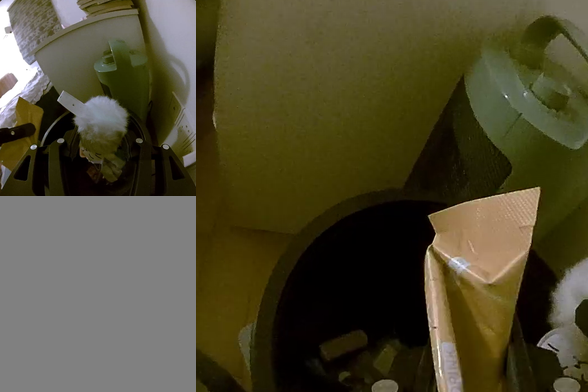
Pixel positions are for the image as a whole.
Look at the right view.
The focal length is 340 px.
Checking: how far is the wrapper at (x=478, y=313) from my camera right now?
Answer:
Roughly 0.097 m.
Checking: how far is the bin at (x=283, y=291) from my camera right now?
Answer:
Roughly 0.200 m.
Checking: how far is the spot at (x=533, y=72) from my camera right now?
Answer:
Roughly 0.330 m.
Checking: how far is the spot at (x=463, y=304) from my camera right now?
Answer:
Roughly 0.099 m.
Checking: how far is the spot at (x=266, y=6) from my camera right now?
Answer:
Roughly 0.376 m.
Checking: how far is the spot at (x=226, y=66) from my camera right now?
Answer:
Roughly 0.443 m.
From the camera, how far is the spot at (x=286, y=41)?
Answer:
Roughly 0.418 m.
